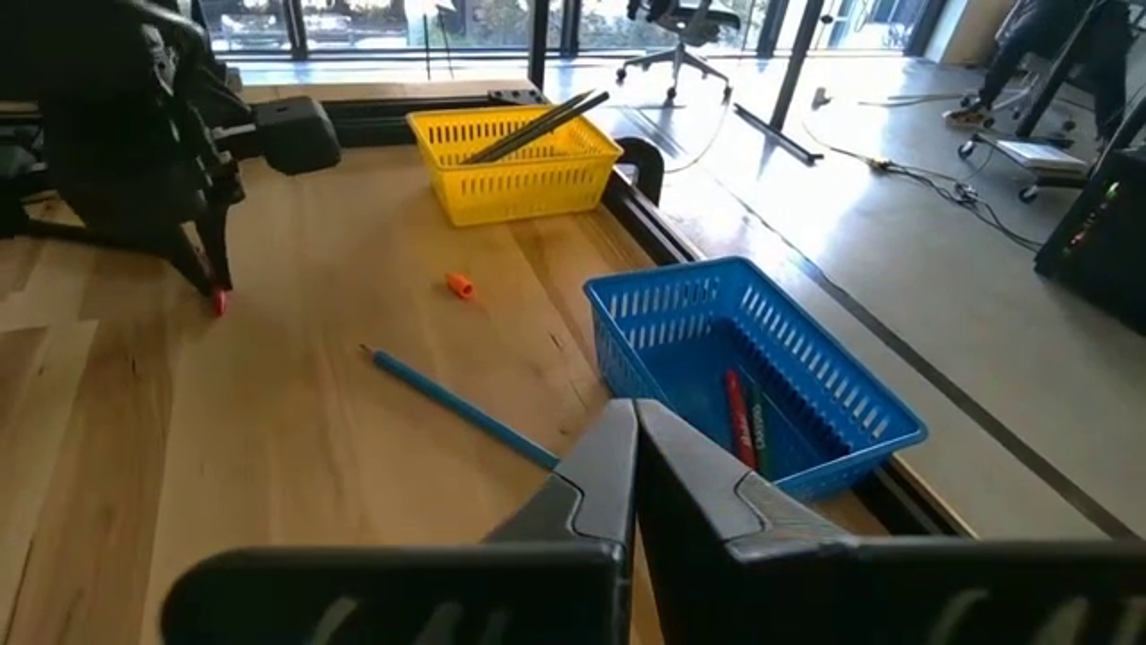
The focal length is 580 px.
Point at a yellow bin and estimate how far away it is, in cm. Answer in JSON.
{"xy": [547, 180], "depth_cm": 45.7}
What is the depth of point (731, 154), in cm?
280.9
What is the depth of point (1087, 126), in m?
3.30
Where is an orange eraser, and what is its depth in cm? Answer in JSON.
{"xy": [459, 283], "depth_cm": 38.9}
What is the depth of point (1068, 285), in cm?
217.5
